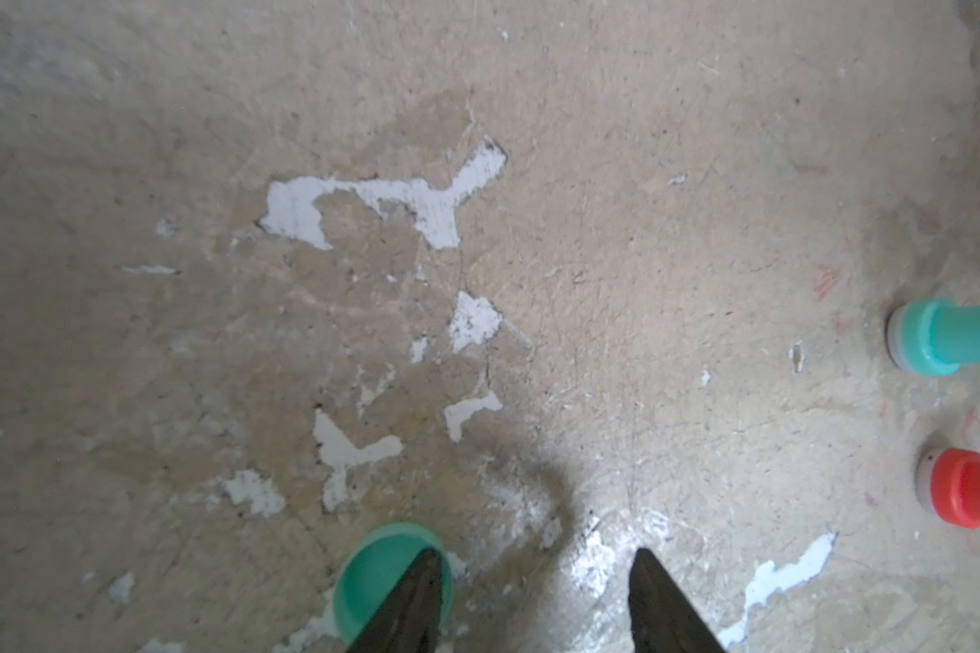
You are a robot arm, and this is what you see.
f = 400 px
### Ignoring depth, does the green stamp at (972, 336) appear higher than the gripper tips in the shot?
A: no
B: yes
B: yes

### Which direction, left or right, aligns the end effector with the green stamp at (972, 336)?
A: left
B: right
B: right

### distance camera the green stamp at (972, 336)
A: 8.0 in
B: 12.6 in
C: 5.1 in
C: 5.1 in

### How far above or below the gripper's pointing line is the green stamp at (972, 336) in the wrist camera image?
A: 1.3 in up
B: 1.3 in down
A: 1.3 in up

